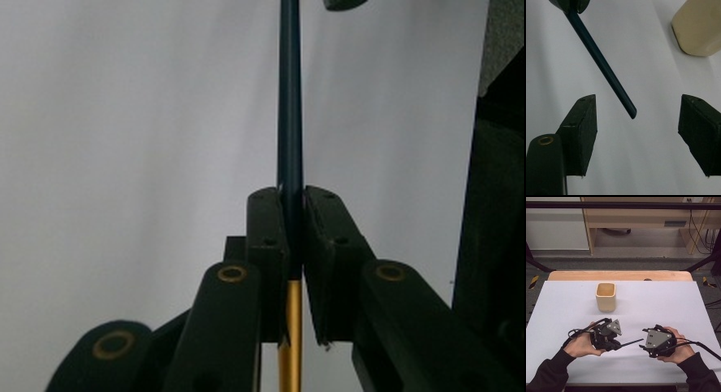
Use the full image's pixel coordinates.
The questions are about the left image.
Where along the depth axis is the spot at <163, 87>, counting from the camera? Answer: Looks like 7.8 inches.
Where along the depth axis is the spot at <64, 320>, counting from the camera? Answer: Looks like 6.7 inches.
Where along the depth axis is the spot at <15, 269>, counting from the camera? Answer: Looks like 6.8 inches.
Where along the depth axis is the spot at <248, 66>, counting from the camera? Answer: Looks like 8.0 inches.
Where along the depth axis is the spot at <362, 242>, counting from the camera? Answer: Looks like 3.1 inches.
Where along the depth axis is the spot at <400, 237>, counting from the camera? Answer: Looks like 7.5 inches.
